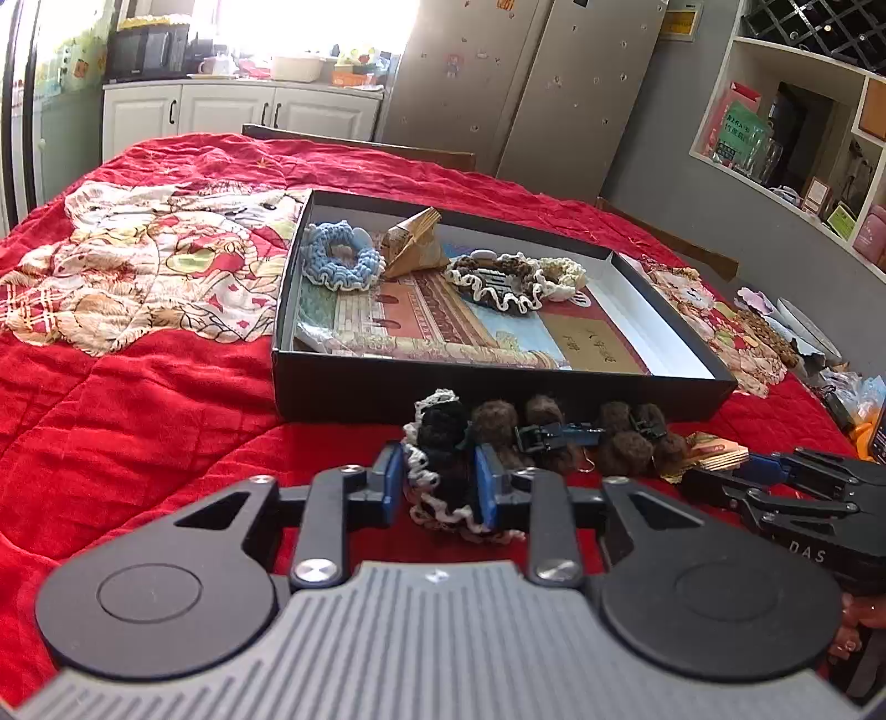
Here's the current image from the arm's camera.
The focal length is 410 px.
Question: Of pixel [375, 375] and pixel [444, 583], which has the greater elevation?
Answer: pixel [444, 583]

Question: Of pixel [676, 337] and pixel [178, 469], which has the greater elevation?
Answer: pixel [676, 337]

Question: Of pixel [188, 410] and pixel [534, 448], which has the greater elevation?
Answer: pixel [534, 448]

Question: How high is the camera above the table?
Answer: 6.0 inches

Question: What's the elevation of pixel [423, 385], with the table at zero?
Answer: 1.0 inches

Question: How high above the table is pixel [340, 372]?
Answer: 1.2 inches

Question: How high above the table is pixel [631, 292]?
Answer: 0.6 inches

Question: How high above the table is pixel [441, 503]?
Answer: 1.2 inches

